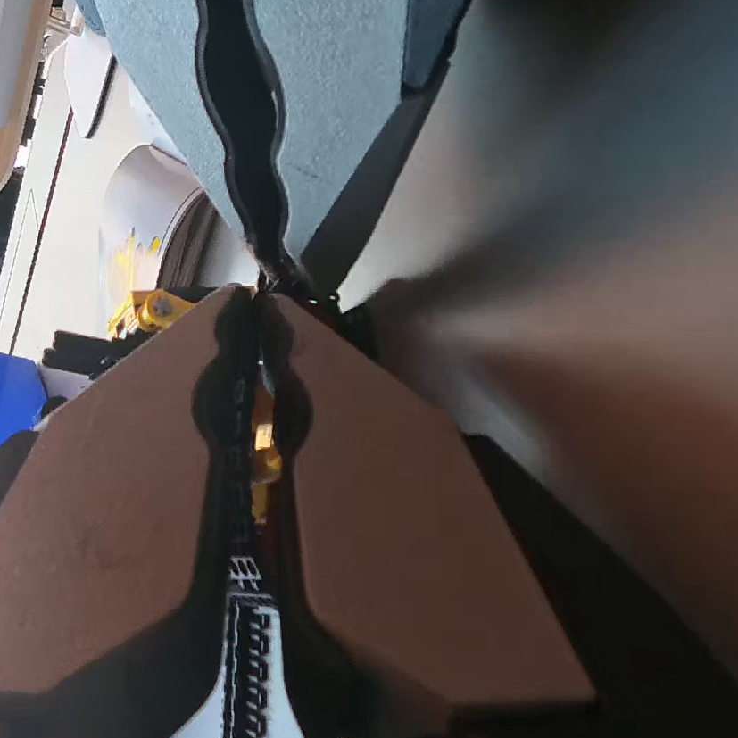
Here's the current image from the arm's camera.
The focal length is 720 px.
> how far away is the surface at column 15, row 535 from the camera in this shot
Approximately 75 millimeters.
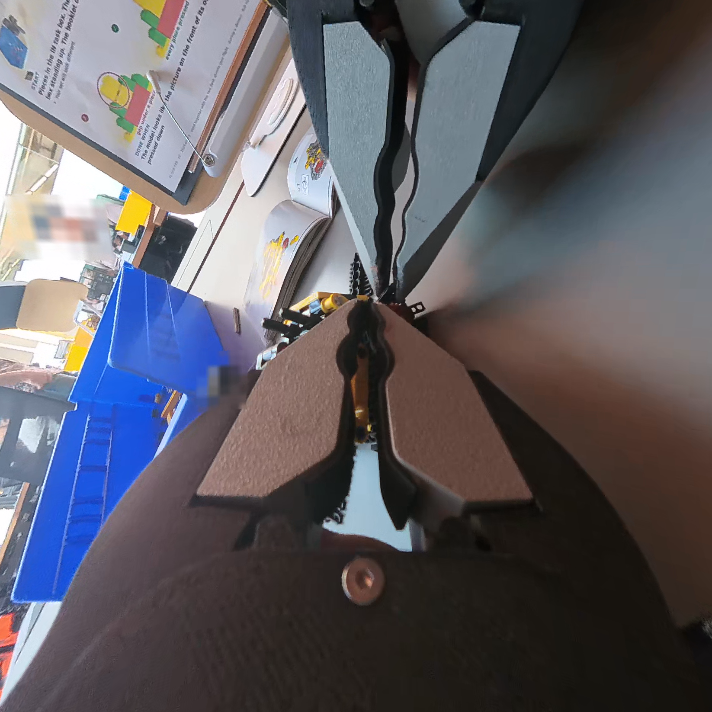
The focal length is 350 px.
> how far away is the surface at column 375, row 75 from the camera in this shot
Approximately 112 millimeters.
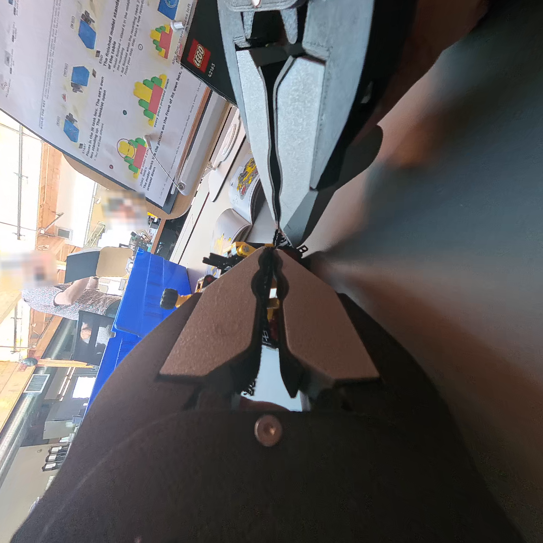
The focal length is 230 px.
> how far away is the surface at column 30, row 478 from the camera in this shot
Approximately 4526 millimeters.
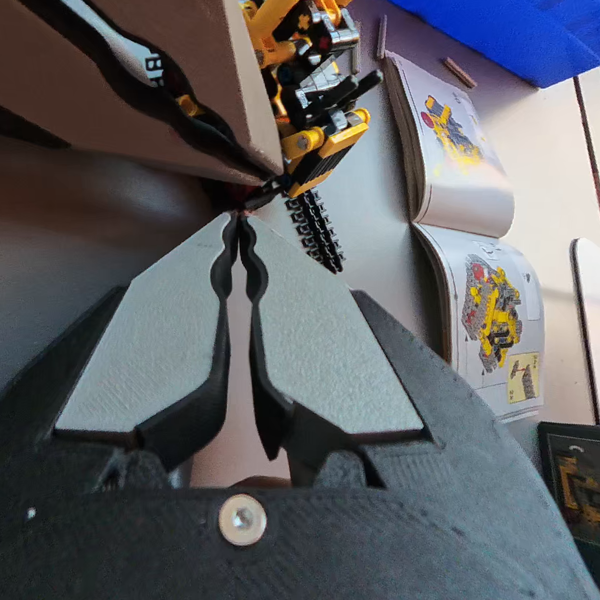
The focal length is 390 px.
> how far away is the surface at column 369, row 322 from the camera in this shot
Approximately 91 millimeters.
